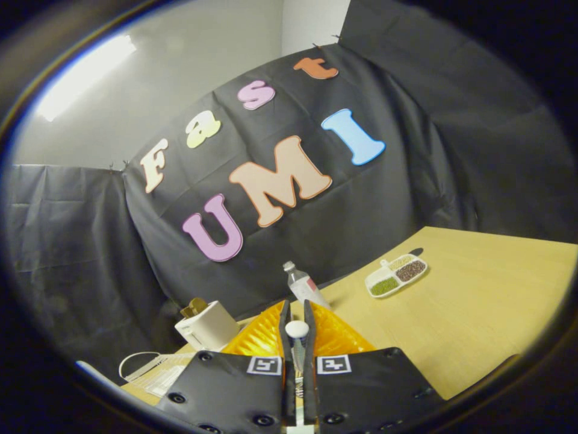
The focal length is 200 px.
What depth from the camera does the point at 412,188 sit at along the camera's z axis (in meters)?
0.647

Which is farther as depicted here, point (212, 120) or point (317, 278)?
point (212, 120)

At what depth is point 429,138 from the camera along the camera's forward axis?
59.6 centimetres

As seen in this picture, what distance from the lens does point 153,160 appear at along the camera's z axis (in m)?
0.974

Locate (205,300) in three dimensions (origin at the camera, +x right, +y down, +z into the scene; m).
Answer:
(-0.440, 0.488, 0.873)

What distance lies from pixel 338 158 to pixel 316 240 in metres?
0.395

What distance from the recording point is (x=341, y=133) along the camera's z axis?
0.743 m

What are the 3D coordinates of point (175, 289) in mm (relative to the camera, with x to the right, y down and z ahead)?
(-627, 443, 880)

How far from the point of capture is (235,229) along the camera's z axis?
85.8 centimetres

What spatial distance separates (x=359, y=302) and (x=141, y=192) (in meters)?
1.276

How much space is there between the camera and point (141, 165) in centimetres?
99.1

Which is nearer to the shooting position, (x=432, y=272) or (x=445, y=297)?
(x=445, y=297)

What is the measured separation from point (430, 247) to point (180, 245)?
1.064m

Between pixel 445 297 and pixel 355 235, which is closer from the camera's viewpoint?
pixel 445 297

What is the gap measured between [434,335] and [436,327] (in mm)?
20

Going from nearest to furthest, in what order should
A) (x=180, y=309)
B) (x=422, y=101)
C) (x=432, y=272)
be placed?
(x=432, y=272) < (x=422, y=101) < (x=180, y=309)

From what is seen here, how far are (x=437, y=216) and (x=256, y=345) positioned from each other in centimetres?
81.4

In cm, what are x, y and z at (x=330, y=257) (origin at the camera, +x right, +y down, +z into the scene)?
(17.1, 18.8, 78.2)

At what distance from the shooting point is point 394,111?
632mm

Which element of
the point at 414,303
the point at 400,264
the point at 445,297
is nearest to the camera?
the point at 445,297

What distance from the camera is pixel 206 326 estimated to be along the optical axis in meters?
0.454

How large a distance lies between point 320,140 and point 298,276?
644 millimetres

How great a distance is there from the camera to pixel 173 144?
95.1 centimetres
